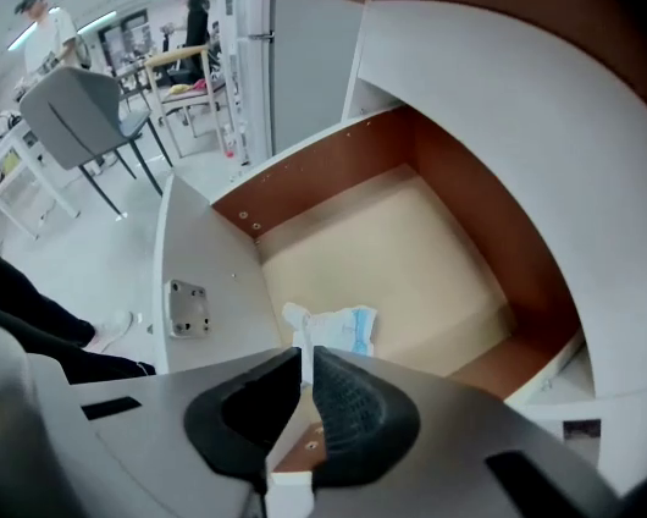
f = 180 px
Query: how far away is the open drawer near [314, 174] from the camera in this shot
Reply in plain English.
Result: Looks like 24.6 centimeters.
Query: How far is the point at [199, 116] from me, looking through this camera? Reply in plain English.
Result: 137.8 centimeters.
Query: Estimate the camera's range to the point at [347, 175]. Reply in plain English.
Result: It's about 27.1 centimeters away.
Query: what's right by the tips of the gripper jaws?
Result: A crumpled white item with light blue markings is right by the tips.
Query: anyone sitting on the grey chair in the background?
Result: No, nobody is sitting on the grey chair.
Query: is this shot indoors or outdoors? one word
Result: Indoors
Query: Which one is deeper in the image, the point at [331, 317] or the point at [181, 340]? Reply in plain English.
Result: The point at [331, 317], by depth.
